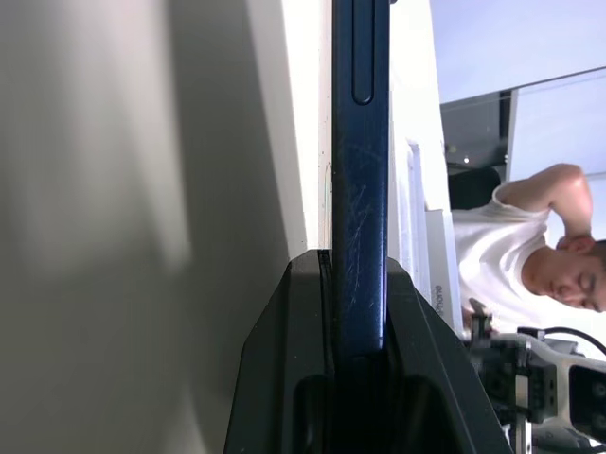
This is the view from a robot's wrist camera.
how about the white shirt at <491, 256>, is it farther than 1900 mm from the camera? no
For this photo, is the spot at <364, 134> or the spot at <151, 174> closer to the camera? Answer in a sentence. Between the spot at <364, 134> and the spot at <151, 174>, the one closer to the camera is the spot at <364, 134>.
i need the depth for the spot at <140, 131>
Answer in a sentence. Relative to the camera, the spot at <140, 131> sits at a depth of 81 mm.
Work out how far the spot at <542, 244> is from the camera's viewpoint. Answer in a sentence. The scene depth at the spot at <542, 244> is 914 mm.
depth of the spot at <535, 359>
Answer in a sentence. The spot at <535, 359> is at a depth of 265 mm.
